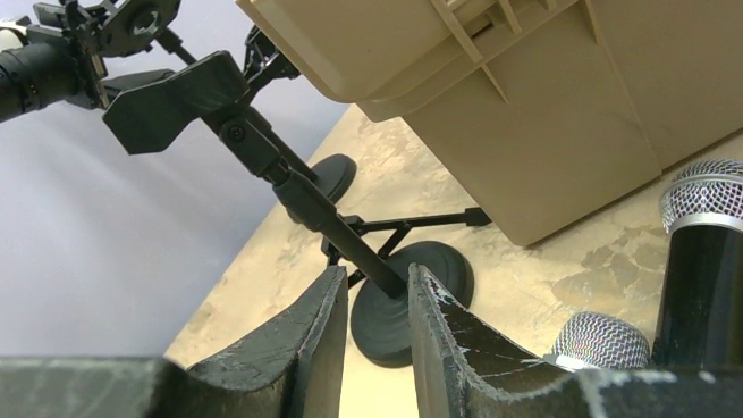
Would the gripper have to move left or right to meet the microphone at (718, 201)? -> right
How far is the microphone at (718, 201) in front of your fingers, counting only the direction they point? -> 85 mm
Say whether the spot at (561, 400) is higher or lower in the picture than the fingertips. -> lower
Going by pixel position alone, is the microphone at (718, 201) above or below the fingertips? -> above
